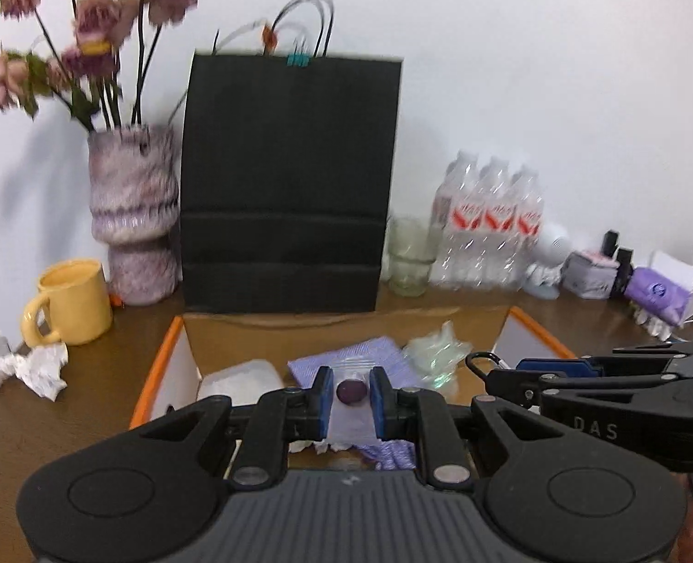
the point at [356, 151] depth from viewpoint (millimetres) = 383
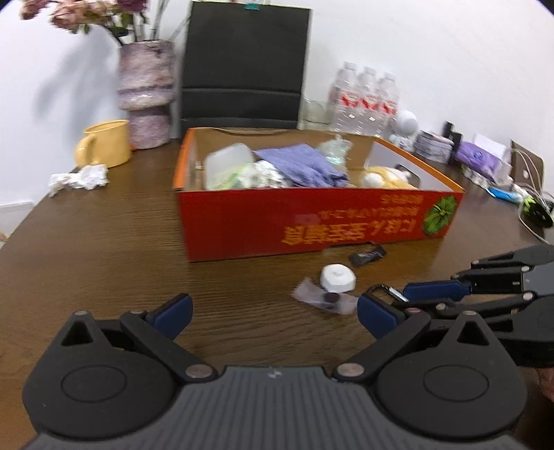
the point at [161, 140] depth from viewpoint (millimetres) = 511
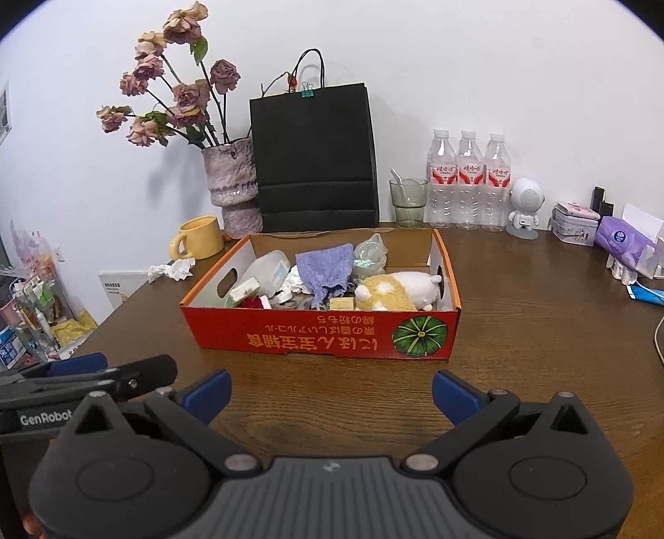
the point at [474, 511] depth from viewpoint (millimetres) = 39
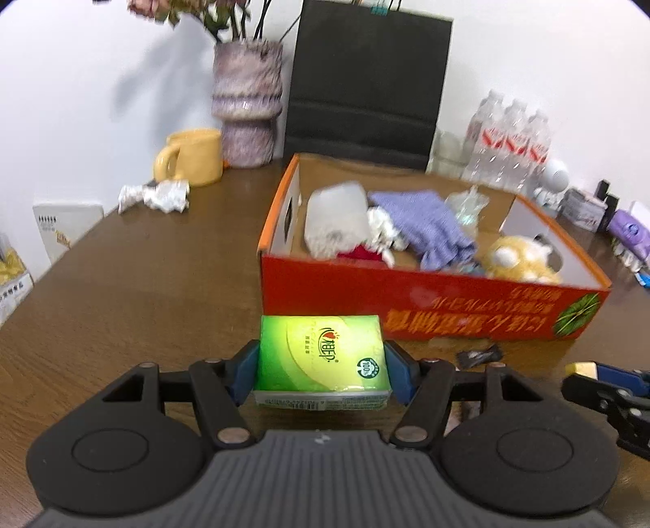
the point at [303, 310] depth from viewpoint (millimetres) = 211
